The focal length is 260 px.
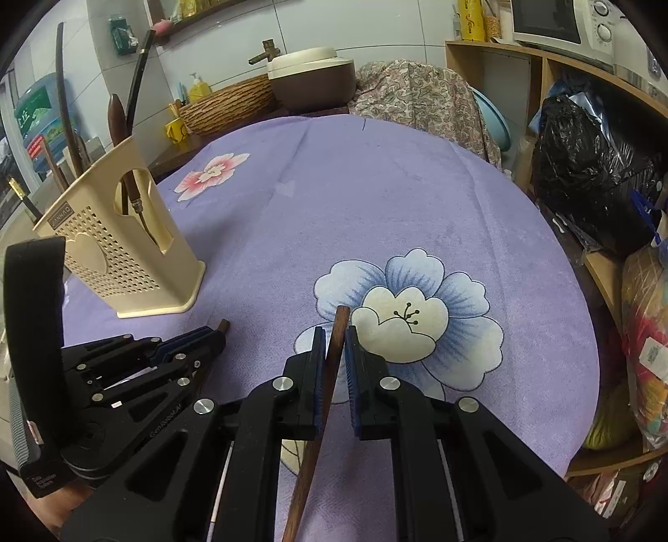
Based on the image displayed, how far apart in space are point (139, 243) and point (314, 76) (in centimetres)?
59.5

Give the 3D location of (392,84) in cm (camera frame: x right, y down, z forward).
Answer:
(15.5, -49.5, 54.2)

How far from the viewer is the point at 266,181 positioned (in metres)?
0.336

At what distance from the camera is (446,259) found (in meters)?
0.194

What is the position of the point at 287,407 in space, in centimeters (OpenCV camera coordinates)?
(-1.4, 4.3, 7.1)

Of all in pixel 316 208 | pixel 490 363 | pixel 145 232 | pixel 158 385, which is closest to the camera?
pixel 158 385

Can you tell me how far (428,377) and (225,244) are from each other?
234 mm

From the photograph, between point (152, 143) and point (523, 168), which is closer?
point (523, 168)

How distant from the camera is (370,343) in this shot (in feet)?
0.535

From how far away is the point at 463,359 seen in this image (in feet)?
0.462

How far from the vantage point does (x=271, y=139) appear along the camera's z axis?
457 millimetres

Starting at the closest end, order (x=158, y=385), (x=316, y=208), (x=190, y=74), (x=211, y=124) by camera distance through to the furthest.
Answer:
(x=158, y=385), (x=316, y=208), (x=211, y=124), (x=190, y=74)

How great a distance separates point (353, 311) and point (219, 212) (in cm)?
23.7

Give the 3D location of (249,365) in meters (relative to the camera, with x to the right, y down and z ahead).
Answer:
(-0.060, 0.068, 0.167)

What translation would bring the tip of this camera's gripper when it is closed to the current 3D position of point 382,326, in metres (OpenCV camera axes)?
(0.031, 0.002, 0.040)

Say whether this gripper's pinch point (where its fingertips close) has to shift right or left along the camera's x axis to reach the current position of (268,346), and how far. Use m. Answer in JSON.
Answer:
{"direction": "left", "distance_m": 0.048}

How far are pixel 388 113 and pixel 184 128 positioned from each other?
87.5cm

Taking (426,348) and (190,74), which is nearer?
(426,348)

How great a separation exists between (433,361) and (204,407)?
0.132 meters

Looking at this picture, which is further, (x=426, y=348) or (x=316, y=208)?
(x=316, y=208)

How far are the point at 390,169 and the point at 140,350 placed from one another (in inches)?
12.41

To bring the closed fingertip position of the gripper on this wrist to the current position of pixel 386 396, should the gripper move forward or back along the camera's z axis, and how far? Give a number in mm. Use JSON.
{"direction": "back", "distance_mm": 56}

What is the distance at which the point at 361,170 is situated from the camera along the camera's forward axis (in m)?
0.305

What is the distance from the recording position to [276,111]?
2.314ft

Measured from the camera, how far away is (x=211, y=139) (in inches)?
26.70

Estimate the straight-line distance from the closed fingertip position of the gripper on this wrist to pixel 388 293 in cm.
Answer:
7.1

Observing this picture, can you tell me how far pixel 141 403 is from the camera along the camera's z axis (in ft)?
0.272
